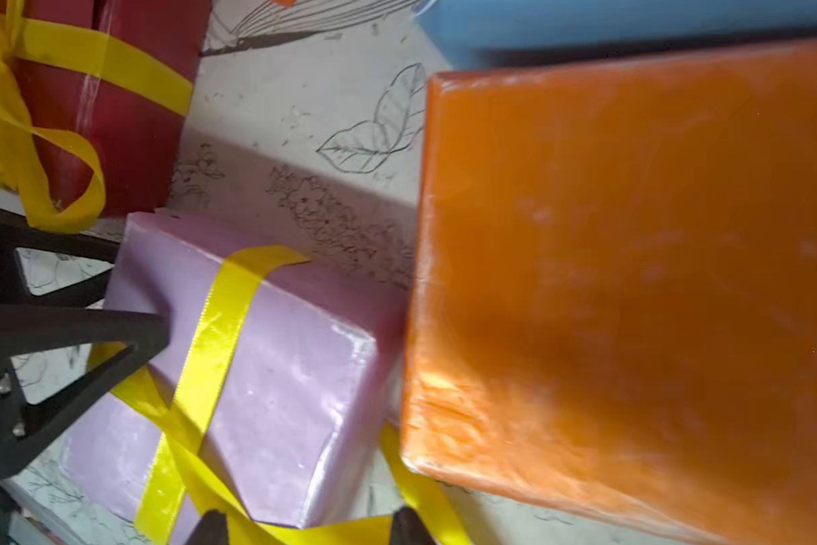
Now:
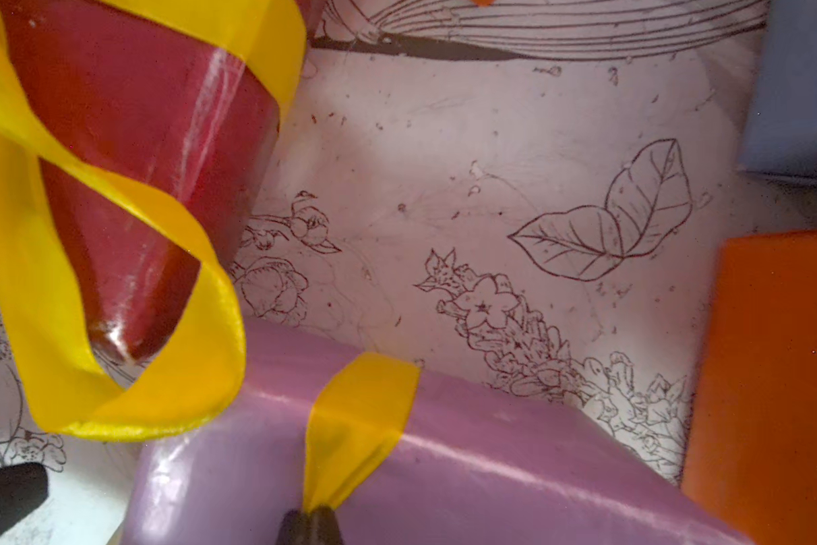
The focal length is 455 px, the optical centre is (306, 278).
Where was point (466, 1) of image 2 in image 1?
[281, 7]
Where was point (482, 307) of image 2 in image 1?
[304, 200]
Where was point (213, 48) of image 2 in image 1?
[85, 75]
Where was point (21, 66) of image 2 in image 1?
[27, 99]
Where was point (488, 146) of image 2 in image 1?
[301, 95]
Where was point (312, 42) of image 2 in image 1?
[201, 54]
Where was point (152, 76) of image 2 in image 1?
[67, 92]
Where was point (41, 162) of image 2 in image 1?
[31, 136]
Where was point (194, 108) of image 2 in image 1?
[80, 102]
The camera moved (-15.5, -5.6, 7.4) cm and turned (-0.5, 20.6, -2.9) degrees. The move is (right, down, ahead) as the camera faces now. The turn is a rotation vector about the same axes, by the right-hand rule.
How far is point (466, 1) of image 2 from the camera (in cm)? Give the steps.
Match in image 1: (281, 7)
Lens distortion: small, but non-square pixels can throw off triangulation
Depth ≈ 16.6 cm
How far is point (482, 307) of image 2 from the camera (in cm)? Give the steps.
Match in image 1: (304, 200)
Lens distortion: small
Corrected for the turn = (304, 200) rotated by (0.5, -20.6, 2.9) degrees = (137, 186)
Parallax in x = 137 − 482 = -345 px
Pixels from centre = 137 − 306 = -169 px
Depth = (focal length × move right − pixels from centre × move ahead) ÷ parallax = (455 × (-15.5) − (-169) × 7.4) ÷ (-345) = (-7052.5 − (-1250.6)) ÷ (-345) = -5801.9 ÷ (-345) = 16.8 cm
